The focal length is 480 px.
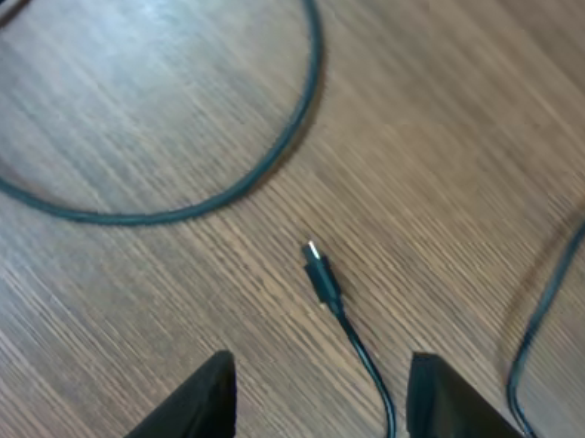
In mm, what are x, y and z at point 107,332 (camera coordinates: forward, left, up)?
(196, 72, -44)

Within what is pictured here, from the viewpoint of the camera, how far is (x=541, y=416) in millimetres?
186

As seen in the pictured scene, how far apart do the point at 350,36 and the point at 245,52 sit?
0.140 feet

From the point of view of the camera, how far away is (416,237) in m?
0.188

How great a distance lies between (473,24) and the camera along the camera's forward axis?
0.185 m

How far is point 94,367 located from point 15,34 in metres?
0.136

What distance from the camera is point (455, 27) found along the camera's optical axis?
0.609 feet

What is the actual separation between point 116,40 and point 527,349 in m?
0.205

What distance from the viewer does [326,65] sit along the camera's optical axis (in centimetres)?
18.9

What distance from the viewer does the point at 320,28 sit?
0.189 m

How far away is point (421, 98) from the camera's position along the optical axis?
0.614ft

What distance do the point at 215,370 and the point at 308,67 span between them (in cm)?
13.7

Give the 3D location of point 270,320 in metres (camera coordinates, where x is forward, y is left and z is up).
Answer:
(0.192, 0.008, -0.040)

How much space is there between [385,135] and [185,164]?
80 mm

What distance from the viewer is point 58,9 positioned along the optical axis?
0.642 ft

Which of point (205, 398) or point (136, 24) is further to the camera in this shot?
point (136, 24)

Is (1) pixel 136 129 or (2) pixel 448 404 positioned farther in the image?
(1) pixel 136 129

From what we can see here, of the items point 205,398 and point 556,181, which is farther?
point 556,181

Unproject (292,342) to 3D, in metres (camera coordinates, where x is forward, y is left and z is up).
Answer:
(0.192, 0.000, -0.049)

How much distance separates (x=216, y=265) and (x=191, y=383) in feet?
0.375

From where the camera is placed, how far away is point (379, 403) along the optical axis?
190 mm
